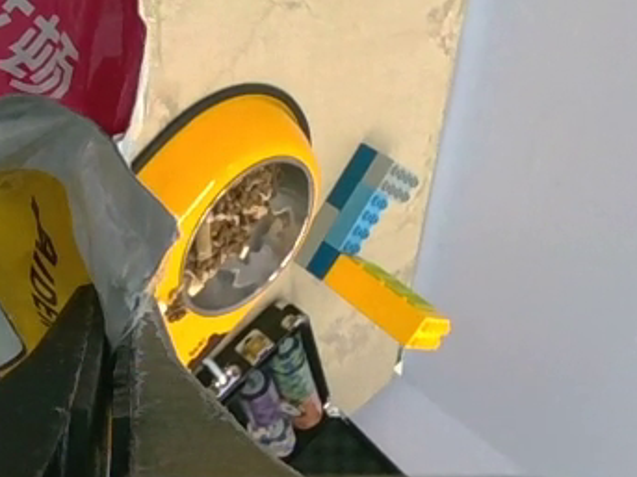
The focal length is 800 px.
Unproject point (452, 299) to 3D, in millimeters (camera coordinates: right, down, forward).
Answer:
(157, 73, 1041)

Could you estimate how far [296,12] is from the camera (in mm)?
583

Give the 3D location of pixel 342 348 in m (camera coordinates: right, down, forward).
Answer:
(0.023, 0.128, 0.981)

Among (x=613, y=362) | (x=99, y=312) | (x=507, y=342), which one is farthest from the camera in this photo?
(x=507, y=342)

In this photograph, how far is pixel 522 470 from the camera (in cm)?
112.4

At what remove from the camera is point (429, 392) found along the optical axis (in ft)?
3.83

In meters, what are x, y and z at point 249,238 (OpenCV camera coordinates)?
(-0.056, 0.000, 0.630)

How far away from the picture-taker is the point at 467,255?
0.98m

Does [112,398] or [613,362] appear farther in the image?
[613,362]

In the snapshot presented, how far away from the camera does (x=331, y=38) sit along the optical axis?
63.3 centimetres

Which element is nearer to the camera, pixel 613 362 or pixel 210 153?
pixel 210 153

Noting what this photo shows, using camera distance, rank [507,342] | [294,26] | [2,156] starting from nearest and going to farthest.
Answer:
1. [2,156]
2. [294,26]
3. [507,342]

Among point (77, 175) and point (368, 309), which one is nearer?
point (77, 175)

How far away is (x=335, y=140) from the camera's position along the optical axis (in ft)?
2.36

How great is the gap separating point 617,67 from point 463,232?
0.28 meters

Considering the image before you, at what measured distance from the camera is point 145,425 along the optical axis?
0.279 ft

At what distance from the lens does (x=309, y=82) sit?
64.2cm

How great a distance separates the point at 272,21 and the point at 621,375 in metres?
0.58

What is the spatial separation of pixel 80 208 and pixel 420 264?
907 millimetres

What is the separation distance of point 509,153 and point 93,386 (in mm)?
804

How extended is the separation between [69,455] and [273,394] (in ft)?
2.44

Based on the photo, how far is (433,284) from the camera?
104.7 centimetres
